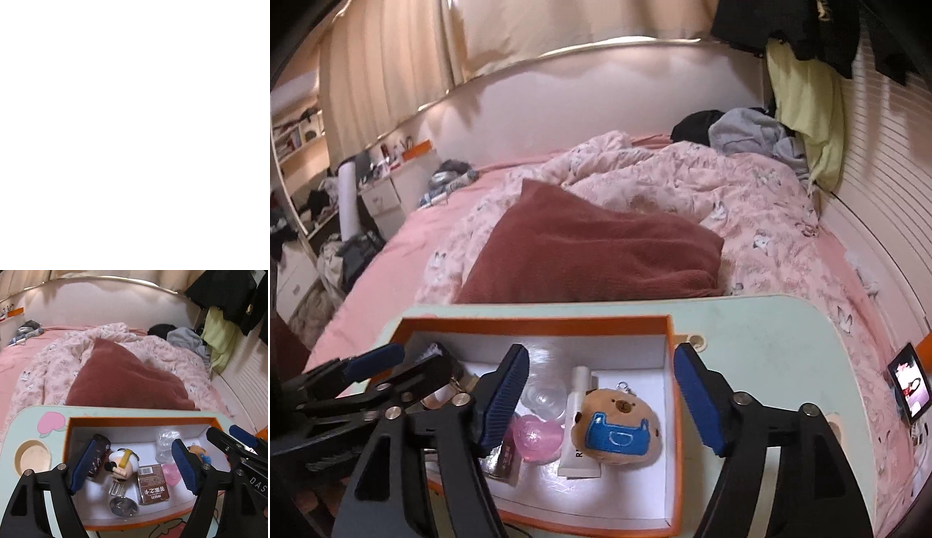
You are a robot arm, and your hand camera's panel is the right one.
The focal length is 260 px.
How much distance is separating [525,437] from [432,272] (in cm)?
62.0

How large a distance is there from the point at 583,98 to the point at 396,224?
1.22 meters

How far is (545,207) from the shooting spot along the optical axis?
337 mm

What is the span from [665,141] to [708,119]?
22.7cm

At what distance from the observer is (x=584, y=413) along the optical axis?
0.463 feet

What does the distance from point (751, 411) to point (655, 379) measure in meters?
0.13

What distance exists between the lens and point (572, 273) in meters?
0.26

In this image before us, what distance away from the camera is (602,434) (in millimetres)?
128

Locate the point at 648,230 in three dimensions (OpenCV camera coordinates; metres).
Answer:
(0.058, -0.064, 0.315)

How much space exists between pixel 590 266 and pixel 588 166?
0.67 metres

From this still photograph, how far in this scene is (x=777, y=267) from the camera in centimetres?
42.8

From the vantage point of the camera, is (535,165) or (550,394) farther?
(535,165)

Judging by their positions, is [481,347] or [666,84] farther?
[666,84]

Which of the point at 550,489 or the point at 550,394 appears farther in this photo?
the point at 550,394

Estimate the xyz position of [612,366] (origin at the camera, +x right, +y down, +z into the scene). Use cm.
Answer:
(0.9, 6.6, 18.9)

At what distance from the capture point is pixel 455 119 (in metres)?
1.05

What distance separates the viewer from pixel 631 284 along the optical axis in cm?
24.9

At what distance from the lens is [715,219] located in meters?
0.57

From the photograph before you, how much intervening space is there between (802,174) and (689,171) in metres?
0.43

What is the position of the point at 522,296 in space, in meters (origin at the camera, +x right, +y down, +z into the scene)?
(-0.088, 0.016, 0.270)

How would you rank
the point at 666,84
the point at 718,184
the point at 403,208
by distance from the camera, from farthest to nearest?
the point at 403,208, the point at 666,84, the point at 718,184

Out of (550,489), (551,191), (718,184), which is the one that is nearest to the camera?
(550,489)

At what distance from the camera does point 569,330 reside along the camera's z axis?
168 mm
